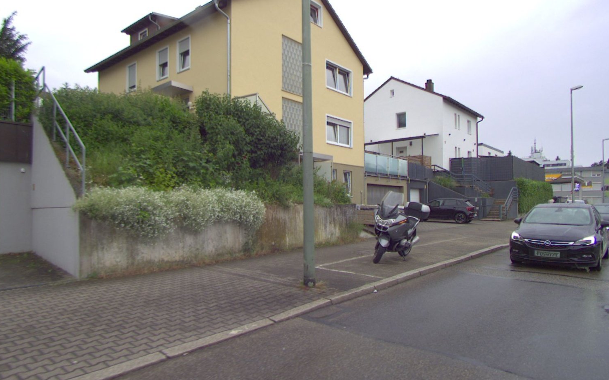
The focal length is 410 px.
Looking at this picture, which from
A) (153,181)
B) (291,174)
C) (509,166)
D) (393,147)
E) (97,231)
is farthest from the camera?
(393,147)

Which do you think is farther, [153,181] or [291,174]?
[291,174]

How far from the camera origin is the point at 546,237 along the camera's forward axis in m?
9.22

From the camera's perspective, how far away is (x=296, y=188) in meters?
12.2

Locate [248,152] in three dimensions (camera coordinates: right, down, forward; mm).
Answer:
(-1461, -941, 10557)

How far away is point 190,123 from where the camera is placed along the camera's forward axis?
11.7 meters

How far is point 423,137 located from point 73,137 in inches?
1179

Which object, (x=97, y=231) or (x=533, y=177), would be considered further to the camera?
(x=533, y=177)

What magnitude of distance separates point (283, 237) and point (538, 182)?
31383mm

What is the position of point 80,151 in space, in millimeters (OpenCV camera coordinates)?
(-4804, -790, 8445)

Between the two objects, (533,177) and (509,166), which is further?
(533,177)

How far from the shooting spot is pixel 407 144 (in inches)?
1398

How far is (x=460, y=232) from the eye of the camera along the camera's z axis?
1718 cm

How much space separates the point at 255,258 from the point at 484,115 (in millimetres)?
36795

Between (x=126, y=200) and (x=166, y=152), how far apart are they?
247 centimetres

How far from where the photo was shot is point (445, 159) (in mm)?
33549

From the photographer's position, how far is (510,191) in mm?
32707

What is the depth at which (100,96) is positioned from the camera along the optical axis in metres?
9.47

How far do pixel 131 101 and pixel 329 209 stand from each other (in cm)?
640

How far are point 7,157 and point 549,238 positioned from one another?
512 inches

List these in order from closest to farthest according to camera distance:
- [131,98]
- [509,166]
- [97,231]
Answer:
[97,231]
[131,98]
[509,166]

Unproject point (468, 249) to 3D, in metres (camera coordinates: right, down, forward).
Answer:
(4.46, 1.58, 11.36)

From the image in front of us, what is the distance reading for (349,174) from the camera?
22.9m
